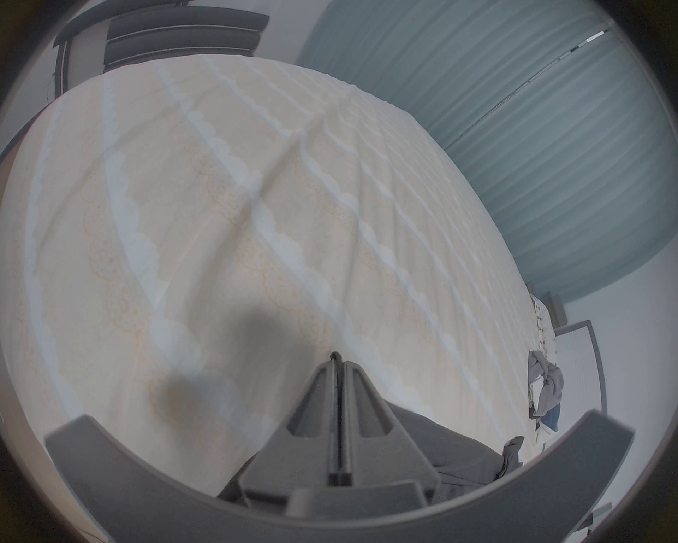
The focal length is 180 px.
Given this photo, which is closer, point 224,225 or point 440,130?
point 224,225

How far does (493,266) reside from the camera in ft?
1.304

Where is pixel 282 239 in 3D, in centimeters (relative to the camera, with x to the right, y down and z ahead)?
(-3.4, -2.0, 11.1)

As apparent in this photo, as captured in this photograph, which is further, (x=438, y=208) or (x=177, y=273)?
(x=438, y=208)

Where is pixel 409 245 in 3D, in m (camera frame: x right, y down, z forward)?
(0.076, -0.028, 0.186)

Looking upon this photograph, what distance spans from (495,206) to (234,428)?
1.650 meters

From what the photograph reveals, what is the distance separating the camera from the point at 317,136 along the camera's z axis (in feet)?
0.588

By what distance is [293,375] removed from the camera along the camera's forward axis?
3.37 inches

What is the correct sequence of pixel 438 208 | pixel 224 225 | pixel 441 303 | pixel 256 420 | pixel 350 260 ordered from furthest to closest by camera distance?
pixel 438 208, pixel 441 303, pixel 350 260, pixel 224 225, pixel 256 420

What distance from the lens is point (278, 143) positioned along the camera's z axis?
0.464ft

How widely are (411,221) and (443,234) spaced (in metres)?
0.086

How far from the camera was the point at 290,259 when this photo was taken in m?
0.109

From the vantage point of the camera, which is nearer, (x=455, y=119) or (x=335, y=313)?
(x=335, y=313)

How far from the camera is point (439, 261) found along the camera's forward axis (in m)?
0.213

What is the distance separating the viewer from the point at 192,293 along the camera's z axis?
0.073 metres

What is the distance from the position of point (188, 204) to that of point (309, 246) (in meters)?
0.080

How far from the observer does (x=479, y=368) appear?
0.604ft

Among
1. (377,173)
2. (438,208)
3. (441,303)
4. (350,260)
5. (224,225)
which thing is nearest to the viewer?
(224,225)

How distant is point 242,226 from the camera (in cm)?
9.9

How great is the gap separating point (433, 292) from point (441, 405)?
0.112 metres

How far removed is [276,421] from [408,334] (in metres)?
0.112

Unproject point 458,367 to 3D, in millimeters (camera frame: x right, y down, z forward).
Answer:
(129, 102, 160)

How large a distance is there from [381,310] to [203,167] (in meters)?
0.163
